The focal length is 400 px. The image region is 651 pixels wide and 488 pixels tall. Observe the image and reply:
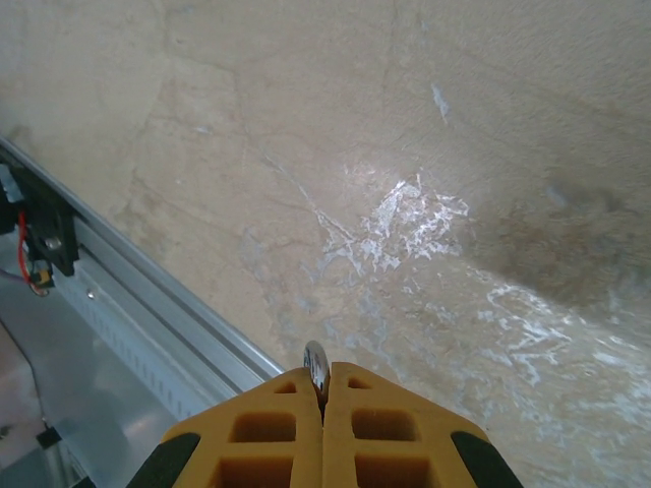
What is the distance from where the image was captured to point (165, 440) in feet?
0.204

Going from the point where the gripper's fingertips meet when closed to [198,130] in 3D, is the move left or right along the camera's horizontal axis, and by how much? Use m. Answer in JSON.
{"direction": "left", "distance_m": 0.057}

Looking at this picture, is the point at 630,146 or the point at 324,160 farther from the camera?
the point at 324,160

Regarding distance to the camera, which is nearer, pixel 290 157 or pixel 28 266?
pixel 290 157

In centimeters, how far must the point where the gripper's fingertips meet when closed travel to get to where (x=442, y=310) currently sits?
5.5

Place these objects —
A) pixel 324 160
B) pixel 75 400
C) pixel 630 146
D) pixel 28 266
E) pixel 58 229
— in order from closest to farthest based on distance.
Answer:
pixel 630 146 < pixel 324 160 < pixel 58 229 < pixel 28 266 < pixel 75 400

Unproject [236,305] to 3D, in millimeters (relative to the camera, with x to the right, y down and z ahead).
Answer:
(-45, 33, 207)

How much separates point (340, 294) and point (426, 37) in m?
0.094

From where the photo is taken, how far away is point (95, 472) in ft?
1.817

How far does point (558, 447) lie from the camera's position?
0.399 feet

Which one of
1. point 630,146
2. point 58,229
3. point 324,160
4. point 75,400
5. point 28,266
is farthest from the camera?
point 75,400

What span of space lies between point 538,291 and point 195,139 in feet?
0.498

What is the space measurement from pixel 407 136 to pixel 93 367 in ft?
1.369

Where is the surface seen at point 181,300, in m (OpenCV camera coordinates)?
(-0.087, 0.036, 0.245)

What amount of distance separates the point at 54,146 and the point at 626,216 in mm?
336

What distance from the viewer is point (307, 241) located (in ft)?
0.525

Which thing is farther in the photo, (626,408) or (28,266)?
(28,266)

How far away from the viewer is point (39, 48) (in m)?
0.252

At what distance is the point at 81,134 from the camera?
0.836 feet

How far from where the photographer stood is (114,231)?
0.891 ft

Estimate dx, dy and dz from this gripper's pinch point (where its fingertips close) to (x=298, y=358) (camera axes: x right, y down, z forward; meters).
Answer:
(-0.012, 0.021, 0.094)

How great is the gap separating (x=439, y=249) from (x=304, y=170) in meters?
0.057

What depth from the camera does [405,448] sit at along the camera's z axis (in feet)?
0.197

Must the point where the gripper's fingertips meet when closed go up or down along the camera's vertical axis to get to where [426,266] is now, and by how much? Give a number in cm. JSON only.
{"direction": "up", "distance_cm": 2.6}

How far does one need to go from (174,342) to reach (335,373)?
0.211m

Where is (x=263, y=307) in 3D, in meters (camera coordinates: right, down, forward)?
(-0.028, 0.032, 0.192)

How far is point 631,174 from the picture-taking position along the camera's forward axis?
3.54 inches
